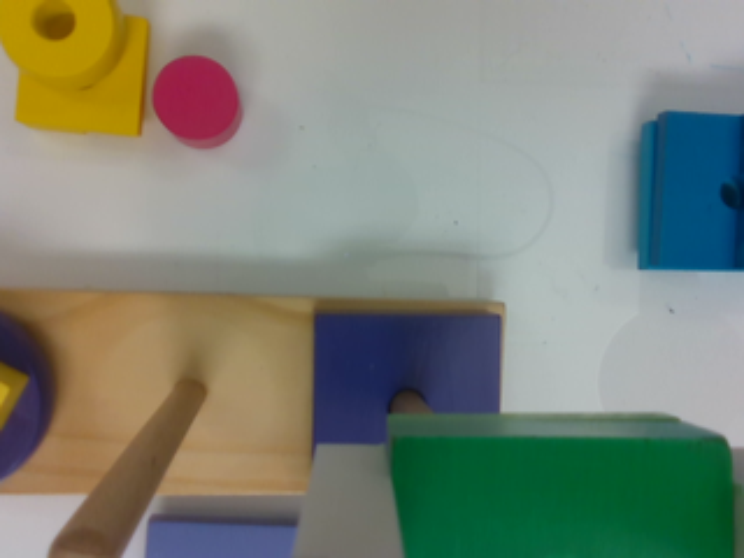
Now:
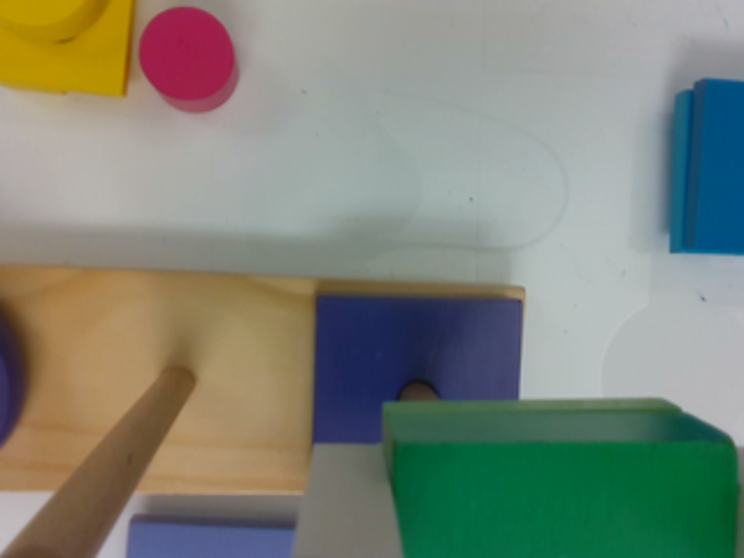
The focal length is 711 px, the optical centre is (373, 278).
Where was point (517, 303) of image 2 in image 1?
[496, 318]
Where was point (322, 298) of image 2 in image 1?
[319, 316]
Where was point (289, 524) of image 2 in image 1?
[292, 521]
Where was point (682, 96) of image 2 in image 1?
[647, 126]
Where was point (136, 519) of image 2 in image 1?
[154, 519]
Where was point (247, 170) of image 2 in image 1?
[251, 200]
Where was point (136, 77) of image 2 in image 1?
[149, 119]
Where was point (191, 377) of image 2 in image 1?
[203, 389]
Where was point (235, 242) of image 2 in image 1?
[241, 265]
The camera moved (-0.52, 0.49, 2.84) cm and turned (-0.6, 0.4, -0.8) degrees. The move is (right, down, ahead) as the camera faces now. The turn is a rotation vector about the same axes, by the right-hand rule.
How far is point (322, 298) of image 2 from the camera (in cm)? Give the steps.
In image 1: (319, 316)
Lens distortion: small
Without the rotation = (319, 316) rotated by (0.6, -0.4, 0.8) degrees = (314, 308)
Disparity in y = 308 - 298 = 10 px
Pixels from centre = 308 - 278 = 30 px
Depth = (focal length * move down - pixels from centre * move ahead) / disparity = (711 * 0.49 - 30 * 2.84) / 10 = (348.39 - 85.2) / 10 = 263.19 / 10 = 26.3 cm
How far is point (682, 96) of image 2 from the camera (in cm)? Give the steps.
In image 1: (647, 126)
Lens distortion: small
Without the rotation = (647, 126) rotated by (0.6, -0.4, 0.8) degrees = (644, 122)
Disparity in x = 644 - 682 = -38 px
Pixels from centre = 644 - 373 = 271 px
Depth = (focal length * move right - pixels from centre * move ahead) / disparity = (711 * (-0.52) - 271 * 2.84) / (-38) = (-369.72 - 769.64) / (-38) = -1139.36 / (-38) = 30.0 cm
